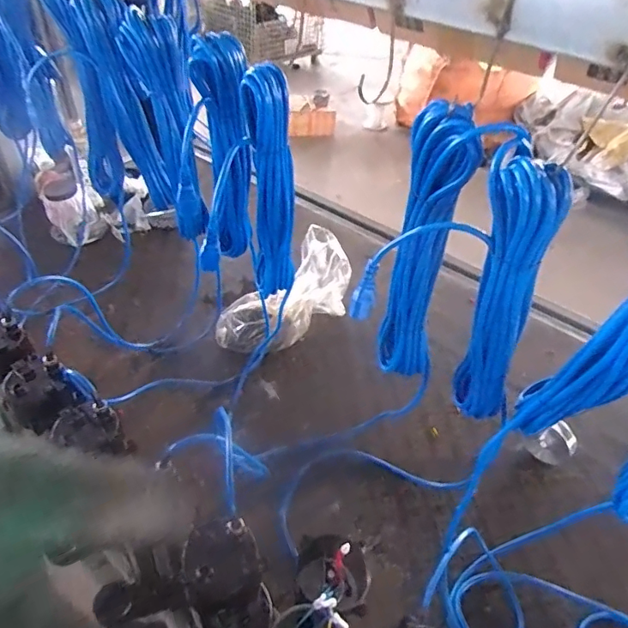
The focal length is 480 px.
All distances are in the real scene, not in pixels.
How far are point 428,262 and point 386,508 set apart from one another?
52.8 cm

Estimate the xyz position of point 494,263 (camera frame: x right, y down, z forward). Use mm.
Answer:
(172, -48, 462)

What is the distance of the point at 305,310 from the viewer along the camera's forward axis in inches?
44.13

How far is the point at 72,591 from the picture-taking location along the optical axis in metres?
0.699

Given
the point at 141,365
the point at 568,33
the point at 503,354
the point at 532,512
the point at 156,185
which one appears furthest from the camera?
the point at 141,365

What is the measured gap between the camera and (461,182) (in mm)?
469

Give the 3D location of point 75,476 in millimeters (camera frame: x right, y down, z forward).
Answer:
(-346, 235, 701)

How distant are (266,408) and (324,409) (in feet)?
0.414

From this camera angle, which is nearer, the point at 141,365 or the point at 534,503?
the point at 534,503

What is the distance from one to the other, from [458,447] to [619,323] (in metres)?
0.591

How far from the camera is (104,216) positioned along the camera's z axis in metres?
1.406

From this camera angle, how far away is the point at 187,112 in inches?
31.45

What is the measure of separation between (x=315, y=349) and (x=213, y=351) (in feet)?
0.775

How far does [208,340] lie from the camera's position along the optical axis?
1.113 m

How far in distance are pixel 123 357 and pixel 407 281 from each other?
2.519ft

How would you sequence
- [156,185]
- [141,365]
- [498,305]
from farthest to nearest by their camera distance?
[141,365], [156,185], [498,305]

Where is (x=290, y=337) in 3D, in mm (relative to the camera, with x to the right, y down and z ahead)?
(-55, 55, 1123)

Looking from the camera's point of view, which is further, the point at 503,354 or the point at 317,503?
the point at 317,503

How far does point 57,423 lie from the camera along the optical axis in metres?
0.678

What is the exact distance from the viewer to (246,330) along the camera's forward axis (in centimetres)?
110.8

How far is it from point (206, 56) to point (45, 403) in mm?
532

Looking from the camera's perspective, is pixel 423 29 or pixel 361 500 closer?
pixel 423 29

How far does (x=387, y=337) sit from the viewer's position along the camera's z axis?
0.633 m
